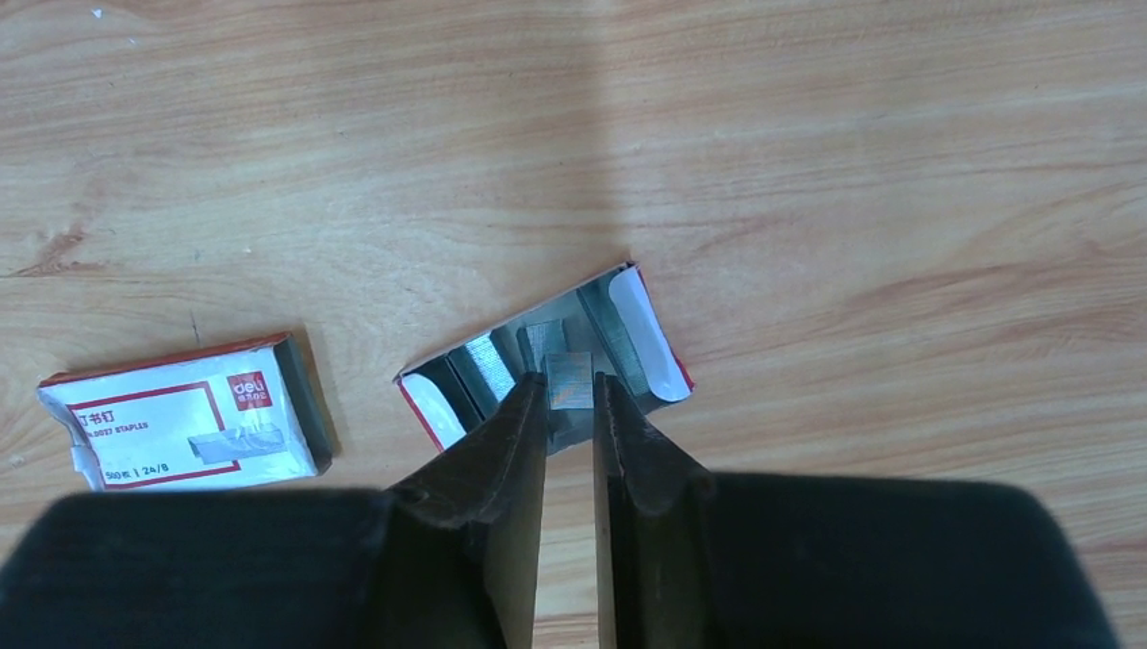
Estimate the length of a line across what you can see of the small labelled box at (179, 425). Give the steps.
Physical size ≈ 6.6 cm
Endpoints: (72, 445), (315, 401)
Size in the image = √((315 − 72)² + (445 − 401)²) = 247 px
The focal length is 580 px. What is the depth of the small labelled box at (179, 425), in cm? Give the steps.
Depth = focal length × physical size / size in the image = 580 × 6.6 / 247 = 15.5 cm
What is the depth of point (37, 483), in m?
0.17
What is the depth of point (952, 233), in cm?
14.9
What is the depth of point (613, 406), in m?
0.12
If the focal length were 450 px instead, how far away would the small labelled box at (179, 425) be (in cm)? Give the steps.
Depth = focal length × physical size / size in the image = 450 × 6.6 / 247 = 12.0 cm
